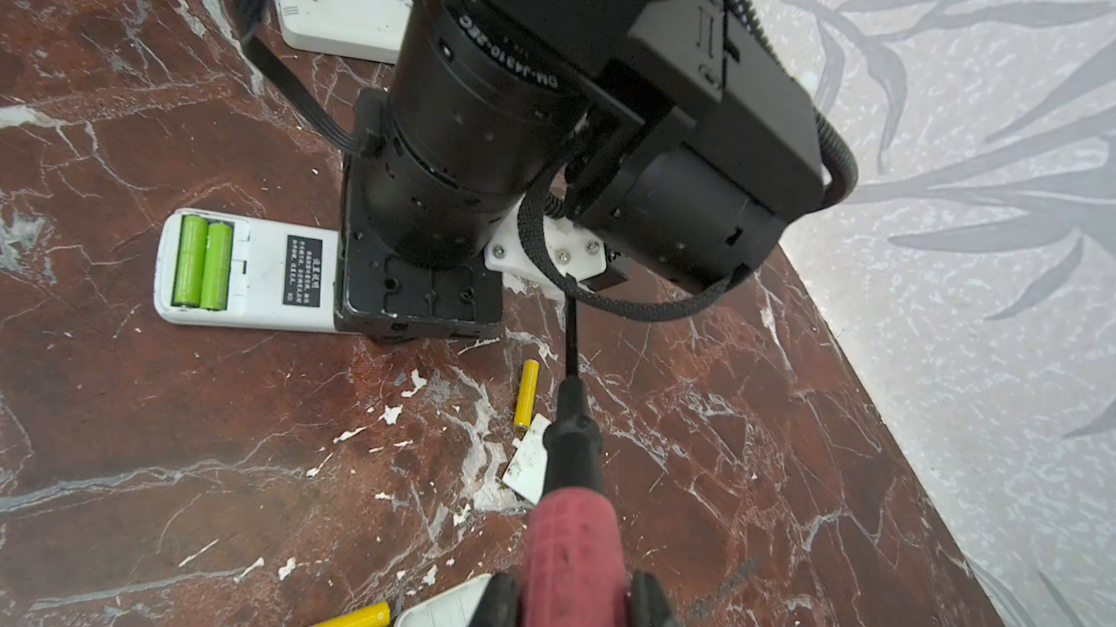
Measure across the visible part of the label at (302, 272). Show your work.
Actual size ≈ 3.6 cm
Edge pixels: (301, 305), (304, 237)
Size in the image = √((304 - 301)² + (305 - 237)²) = 68 px
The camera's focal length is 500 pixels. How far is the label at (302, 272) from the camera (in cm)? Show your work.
Distance from the camera = focal length × actual size / size in the image = 500 × 3.6 / 68 = 26.5 cm
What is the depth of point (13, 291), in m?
0.214
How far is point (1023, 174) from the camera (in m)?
0.456
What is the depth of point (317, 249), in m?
0.270
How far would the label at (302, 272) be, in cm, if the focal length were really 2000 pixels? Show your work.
Distance from the camera = focal length × actual size / size in the image = 2000 × 3.6 / 68 = 105.9 cm
